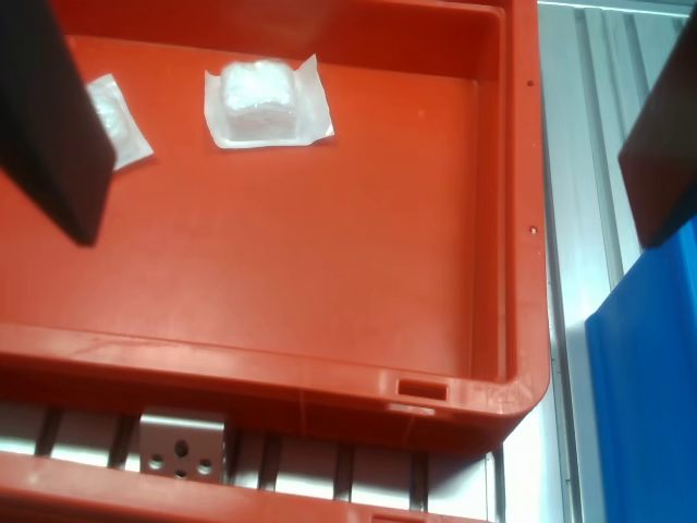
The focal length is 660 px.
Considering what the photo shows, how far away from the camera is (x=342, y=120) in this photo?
0.473m

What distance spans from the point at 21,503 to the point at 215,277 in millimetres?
166

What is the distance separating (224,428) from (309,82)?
0.854ft

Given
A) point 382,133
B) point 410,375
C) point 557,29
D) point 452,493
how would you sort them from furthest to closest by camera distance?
point 557,29 > point 382,133 > point 452,493 > point 410,375

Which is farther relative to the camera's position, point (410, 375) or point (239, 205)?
point (239, 205)

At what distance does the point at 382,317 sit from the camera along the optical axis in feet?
1.301

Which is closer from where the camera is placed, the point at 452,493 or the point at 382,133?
the point at 452,493

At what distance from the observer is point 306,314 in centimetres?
39.5

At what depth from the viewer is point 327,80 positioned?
49.2 centimetres

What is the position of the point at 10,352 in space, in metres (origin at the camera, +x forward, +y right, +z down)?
(0.293, -0.148, 0.043)

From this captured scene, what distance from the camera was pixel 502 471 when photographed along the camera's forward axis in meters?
0.357

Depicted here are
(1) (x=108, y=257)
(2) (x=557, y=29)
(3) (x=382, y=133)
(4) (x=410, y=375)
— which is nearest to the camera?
(4) (x=410, y=375)

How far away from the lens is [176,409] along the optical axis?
32.3 centimetres

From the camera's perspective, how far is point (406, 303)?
1.320 feet

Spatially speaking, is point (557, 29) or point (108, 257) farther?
point (557, 29)

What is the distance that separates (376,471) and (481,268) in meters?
0.132

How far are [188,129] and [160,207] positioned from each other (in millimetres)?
67

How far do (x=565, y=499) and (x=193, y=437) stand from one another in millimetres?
195

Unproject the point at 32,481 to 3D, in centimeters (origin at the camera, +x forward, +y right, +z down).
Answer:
(26.5, -12.5, 9.0)

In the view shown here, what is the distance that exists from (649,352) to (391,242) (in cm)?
16.5

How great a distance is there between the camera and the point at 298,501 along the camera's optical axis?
0.263 meters

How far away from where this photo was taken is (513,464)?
1.175ft

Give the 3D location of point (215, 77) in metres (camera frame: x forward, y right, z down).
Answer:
(0.470, -0.094, -0.125)
